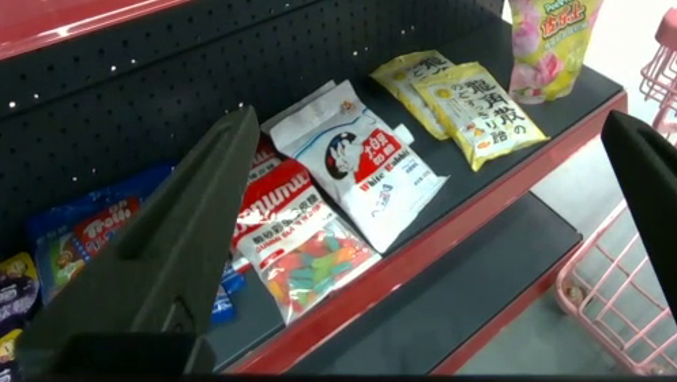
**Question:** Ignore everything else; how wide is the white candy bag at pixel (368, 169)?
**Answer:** 12.1 cm.

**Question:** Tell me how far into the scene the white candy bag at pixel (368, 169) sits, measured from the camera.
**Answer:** 56.5 cm.

